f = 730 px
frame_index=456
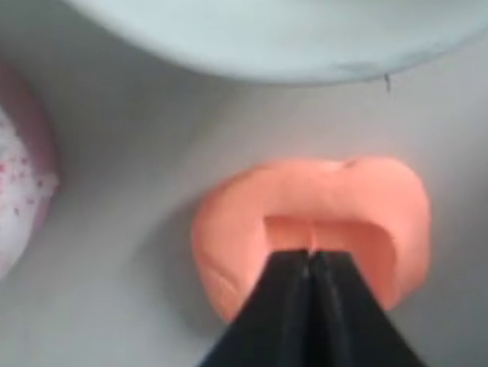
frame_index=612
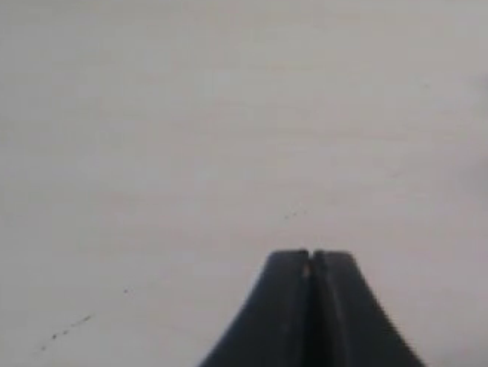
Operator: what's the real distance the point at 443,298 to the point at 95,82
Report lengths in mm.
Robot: It comes to 268 mm.
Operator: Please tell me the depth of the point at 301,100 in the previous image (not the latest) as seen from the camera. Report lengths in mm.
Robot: Depth: 188 mm.
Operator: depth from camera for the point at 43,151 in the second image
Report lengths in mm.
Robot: Roughly 435 mm.
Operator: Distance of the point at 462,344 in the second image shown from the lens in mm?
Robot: 320 mm from the camera.
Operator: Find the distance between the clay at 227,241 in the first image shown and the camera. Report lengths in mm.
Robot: The camera is 182 mm from the clay at 227,241 in the first image shown.
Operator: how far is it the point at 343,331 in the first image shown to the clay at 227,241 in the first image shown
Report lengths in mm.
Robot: About 92 mm, straight-line.
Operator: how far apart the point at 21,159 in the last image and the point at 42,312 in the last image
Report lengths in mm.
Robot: I get 115 mm.
